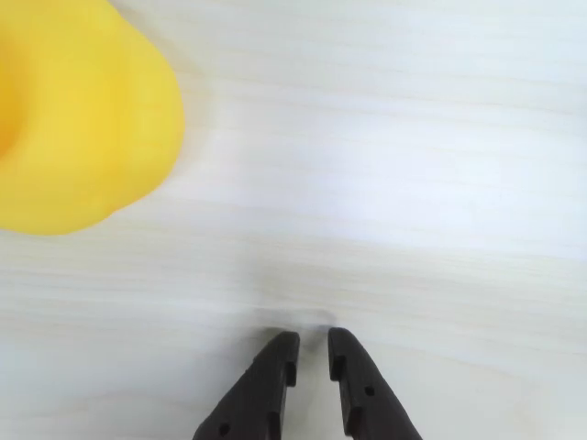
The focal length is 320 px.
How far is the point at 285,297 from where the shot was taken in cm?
12.9

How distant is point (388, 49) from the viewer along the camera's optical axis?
0.414 feet

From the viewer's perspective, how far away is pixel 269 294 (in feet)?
0.423

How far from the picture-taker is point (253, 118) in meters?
0.128

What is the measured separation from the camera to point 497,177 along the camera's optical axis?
126 mm

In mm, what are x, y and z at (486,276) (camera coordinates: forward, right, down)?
(127, 87, 14)

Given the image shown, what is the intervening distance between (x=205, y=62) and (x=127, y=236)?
0.252 ft

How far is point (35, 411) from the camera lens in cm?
13.1

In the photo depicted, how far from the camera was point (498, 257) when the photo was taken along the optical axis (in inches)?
4.99

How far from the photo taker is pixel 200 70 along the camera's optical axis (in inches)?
5.03

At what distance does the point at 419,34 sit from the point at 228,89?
7.8cm

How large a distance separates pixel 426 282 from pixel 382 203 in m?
0.036

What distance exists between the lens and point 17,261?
13.1 cm

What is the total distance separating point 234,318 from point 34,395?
0.089 metres

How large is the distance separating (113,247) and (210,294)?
0.044m

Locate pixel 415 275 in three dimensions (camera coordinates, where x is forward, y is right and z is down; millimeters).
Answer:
(128, 59, 14)

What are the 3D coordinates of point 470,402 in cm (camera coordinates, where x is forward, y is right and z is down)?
(12.8, 8.1, 6.5)

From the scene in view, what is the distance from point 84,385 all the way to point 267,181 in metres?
0.112
